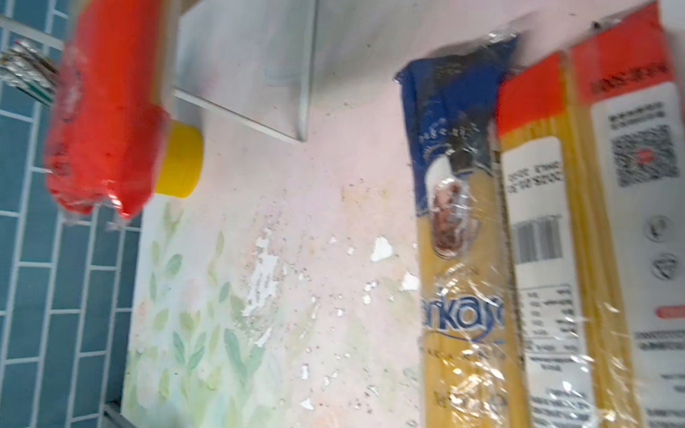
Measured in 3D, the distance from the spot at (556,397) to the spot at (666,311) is 6.0 centimetres.
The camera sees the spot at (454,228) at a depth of 21.6 centimetres.
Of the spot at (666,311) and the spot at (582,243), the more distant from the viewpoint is the spot at (582,243).
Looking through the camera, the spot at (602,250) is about 16.2 centimetres away.
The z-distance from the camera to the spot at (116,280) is 65.3 centimetres.
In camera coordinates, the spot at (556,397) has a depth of 16.9 centimetres.
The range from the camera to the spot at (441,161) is 22.4 centimetres.
